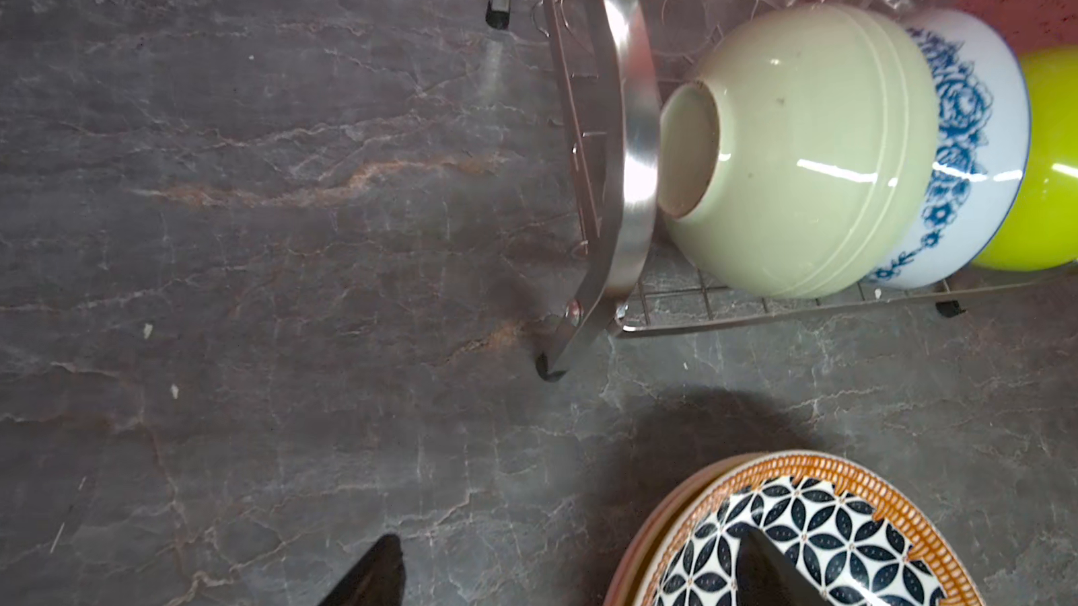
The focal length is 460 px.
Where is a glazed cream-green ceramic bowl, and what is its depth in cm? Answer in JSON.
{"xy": [801, 118], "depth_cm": 14.6}
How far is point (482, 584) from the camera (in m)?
0.20
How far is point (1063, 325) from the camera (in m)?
0.38
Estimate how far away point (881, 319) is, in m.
0.32
